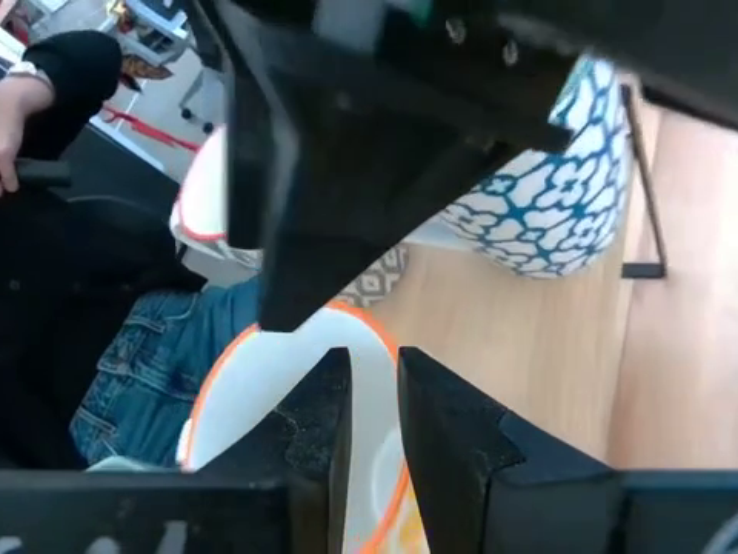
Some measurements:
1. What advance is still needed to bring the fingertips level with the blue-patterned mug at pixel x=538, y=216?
I'd say 8.0 cm.
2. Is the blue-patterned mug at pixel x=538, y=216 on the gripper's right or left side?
Pretty sure it's right.
